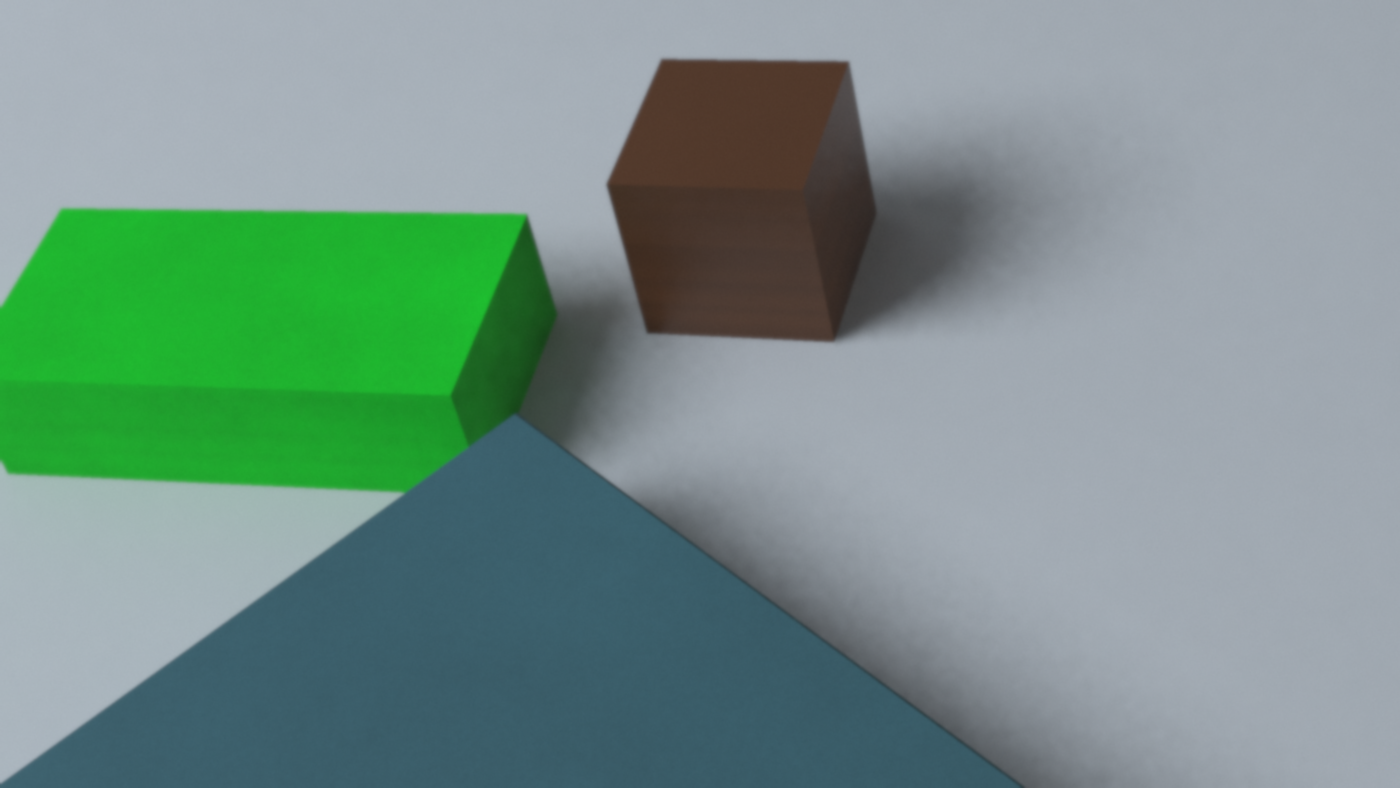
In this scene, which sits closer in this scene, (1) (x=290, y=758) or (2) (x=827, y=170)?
(1) (x=290, y=758)

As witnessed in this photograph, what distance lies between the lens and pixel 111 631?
1.334 ft

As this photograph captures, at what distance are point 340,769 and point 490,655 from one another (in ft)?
0.085

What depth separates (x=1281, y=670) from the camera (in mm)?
358

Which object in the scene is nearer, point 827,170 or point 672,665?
point 672,665

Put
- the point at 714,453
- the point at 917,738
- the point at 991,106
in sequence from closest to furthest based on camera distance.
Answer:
the point at 917,738, the point at 714,453, the point at 991,106

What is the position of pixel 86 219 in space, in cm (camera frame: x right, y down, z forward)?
(-10.7, -3.0, 44.8)

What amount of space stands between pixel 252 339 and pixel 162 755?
0.086 meters

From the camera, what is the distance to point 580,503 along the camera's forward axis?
0.373 metres

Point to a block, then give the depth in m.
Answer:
[268,345], 0.414 m

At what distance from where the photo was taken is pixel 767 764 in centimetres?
33.3

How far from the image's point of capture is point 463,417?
1.321ft

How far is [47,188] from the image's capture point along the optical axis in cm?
49.7

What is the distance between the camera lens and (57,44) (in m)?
0.533

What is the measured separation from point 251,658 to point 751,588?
7.2 cm

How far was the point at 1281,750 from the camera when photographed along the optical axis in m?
0.349

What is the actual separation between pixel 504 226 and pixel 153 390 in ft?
0.206

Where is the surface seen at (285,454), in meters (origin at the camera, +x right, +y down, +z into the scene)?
(-0.067, 0.010, 0.417)
